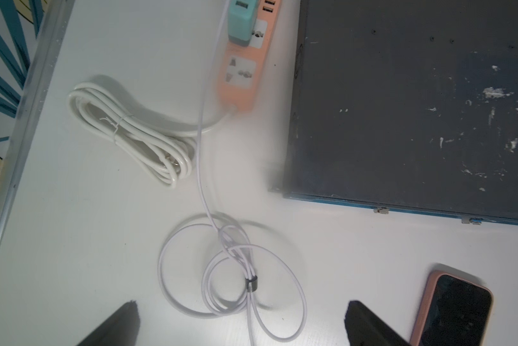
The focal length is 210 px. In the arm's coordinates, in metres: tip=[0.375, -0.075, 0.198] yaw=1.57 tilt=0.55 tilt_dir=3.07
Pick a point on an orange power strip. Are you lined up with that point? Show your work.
Orange power strip: at (245, 59)
Going straight down, the gripper lands at: (235, 244)
Error right in the image ~ 0.011 m
Error up in the image ~ 0.210 m
Image right, in the arm's axes = (cos(yaw), sin(yaw)) = (cos(1.57), sin(1.57)) = (0.001, 1.000)
Image up, in the arm's axes = (-sin(yaw), cos(yaw)) = (-1.000, 0.001)
Move = error right * image right + error up * image up = 0.011 * (0.001, 1.000) + 0.210 * (-1.000, 0.001) = (-0.210, 0.011) m
Target = tip + move = (0.375, -0.075) + (-0.210, 0.011) = (0.165, -0.064) m
Length of the move = sqrt((-0.210)**2 + 0.011**2) = 0.210 m
Lined up (within 0.02 m)? 0.210 >= 0.02, so no
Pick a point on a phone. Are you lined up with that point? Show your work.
Phone: at (455, 304)
Going straight down, the gripper lands at: (235, 244)
Error right in the image ~ 0.276 m
Error up in the image ~ -0.072 m
Image right, in the arm's axes = (cos(yaw), sin(yaw)) = (cos(1.57), sin(1.57)) = (0.001, 1.000)
Image up, in the arm's axes = (-sin(yaw), cos(yaw)) = (-1.000, 0.001)
Move = error right * image right + error up * image up = 0.276 * (0.001, 1.000) + (-0.072) * (-1.000, 0.001) = (0.072, 0.276) m
Target = tip + move = (0.375, -0.075) + (0.072, 0.276) = (0.447, 0.201) m
Length of the move = sqrt(0.072**2 + 0.276**2) = 0.285 m
Lined up (within 0.02 m)? 0.285 >= 0.02, so no
